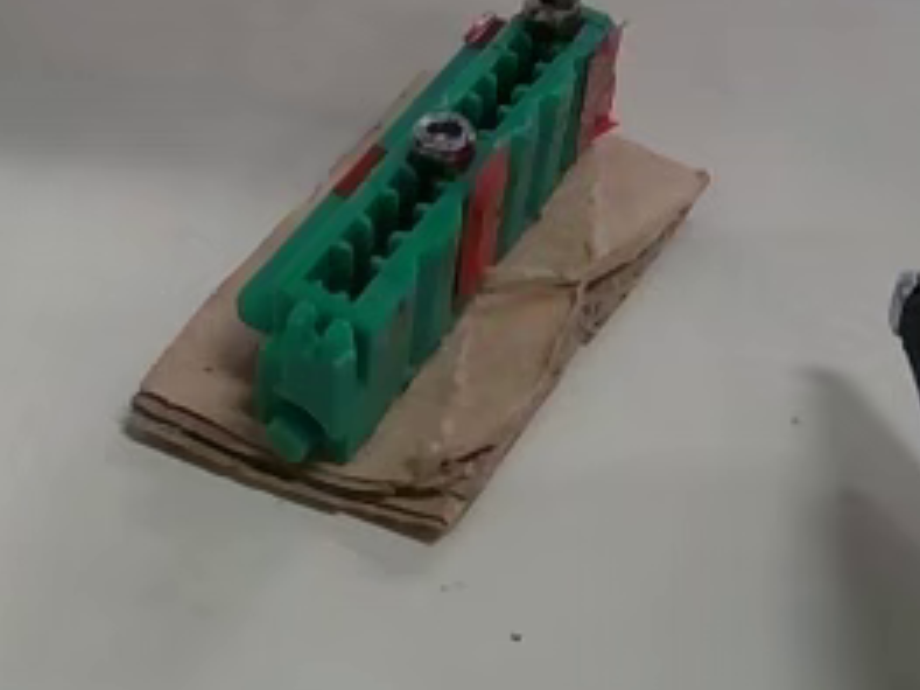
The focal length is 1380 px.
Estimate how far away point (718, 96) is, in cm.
13.8
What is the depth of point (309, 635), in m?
0.095
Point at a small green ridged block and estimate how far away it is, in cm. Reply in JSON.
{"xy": [355, 299], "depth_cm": 10.1}
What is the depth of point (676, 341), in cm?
11.4
